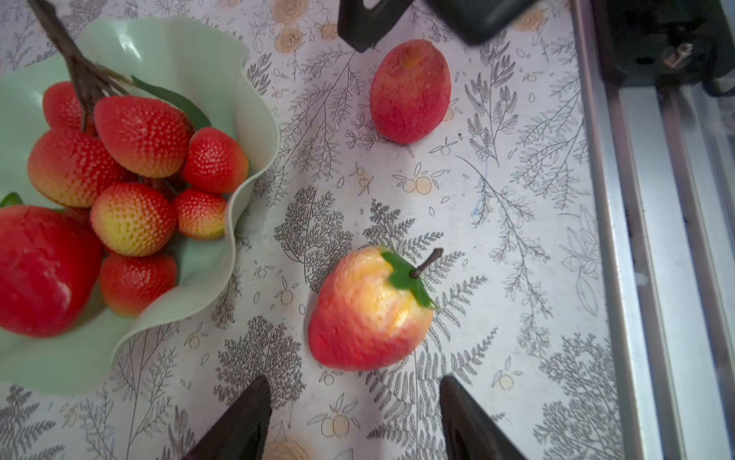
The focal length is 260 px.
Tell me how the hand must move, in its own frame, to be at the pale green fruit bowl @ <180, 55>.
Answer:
left by 11.3 centimeters, up by 11.3 centimeters, forward by 13.9 centimeters
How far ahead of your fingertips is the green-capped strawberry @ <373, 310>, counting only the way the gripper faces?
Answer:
3.1 centimeters
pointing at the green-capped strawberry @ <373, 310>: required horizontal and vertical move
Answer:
right by 0.8 centimeters, up by 0.7 centimeters
